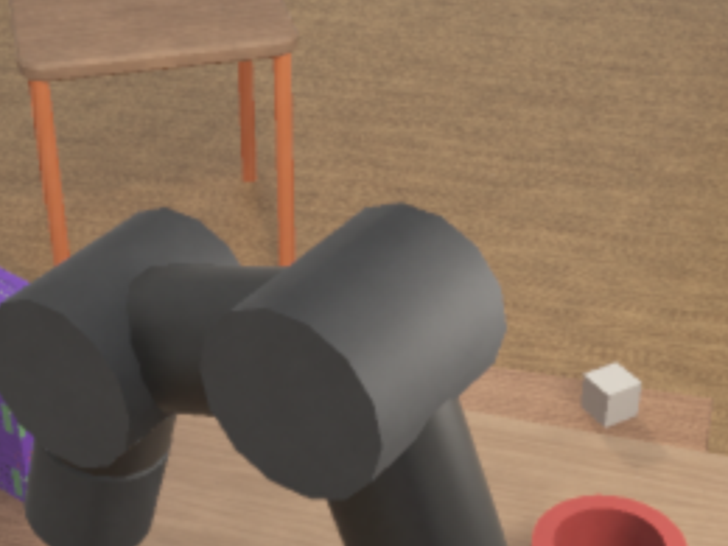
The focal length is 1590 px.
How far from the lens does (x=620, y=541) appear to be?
112.0 cm

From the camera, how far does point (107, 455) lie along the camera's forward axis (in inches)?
30.65

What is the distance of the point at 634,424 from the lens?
1.268 meters

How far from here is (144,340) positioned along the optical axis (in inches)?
29.57

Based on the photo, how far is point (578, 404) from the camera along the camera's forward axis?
4.228 ft

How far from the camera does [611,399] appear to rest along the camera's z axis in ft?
4.102

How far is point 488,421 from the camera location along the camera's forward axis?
1.267 m

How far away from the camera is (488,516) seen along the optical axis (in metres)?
0.732

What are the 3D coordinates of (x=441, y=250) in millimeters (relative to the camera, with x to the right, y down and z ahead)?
(34, -9, 710)

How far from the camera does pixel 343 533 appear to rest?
0.730 meters
